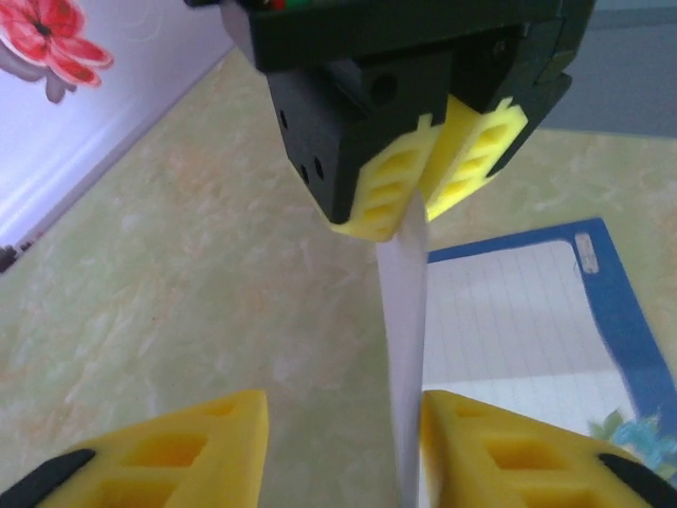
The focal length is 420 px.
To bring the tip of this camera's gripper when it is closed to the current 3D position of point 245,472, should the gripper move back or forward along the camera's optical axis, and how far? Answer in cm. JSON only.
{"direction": "back", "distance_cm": 1.9}

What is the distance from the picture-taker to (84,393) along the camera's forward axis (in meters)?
0.306

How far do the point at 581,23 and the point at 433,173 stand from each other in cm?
4.8

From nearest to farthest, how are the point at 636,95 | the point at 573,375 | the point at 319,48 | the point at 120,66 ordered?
the point at 319,48 → the point at 573,375 → the point at 636,95 → the point at 120,66

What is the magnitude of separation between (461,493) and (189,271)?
0.958 ft

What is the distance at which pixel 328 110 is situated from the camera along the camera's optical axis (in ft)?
0.285

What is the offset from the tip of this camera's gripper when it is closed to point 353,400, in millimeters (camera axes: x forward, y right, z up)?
(138, 8, -53)

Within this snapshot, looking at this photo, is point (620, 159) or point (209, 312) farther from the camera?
point (209, 312)

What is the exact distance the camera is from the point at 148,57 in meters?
0.429

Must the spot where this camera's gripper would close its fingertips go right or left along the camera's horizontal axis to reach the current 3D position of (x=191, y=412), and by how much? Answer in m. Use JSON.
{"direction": "left", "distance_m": 0.029}

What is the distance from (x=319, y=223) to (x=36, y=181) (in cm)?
32.4

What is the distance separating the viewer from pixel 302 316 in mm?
269

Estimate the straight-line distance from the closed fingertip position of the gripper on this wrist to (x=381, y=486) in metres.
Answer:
0.146

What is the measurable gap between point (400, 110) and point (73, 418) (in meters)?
0.333

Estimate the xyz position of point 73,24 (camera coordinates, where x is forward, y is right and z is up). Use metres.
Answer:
(0.377, -0.243, 0.209)

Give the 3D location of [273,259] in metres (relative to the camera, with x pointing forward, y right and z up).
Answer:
(0.298, -0.047, -0.004)

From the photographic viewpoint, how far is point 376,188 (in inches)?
4.14

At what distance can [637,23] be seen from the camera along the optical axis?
277 mm

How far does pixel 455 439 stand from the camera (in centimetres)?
6.9

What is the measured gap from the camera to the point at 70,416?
11.86 inches

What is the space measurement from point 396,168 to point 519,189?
0.184m

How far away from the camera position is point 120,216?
38.6 centimetres

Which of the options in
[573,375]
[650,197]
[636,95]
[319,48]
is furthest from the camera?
[636,95]

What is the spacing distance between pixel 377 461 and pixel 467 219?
0.489 ft

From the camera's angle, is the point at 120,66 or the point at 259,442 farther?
the point at 120,66

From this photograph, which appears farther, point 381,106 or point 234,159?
point 234,159

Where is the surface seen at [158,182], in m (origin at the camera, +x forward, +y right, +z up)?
(0.388, -0.169, 0.067)
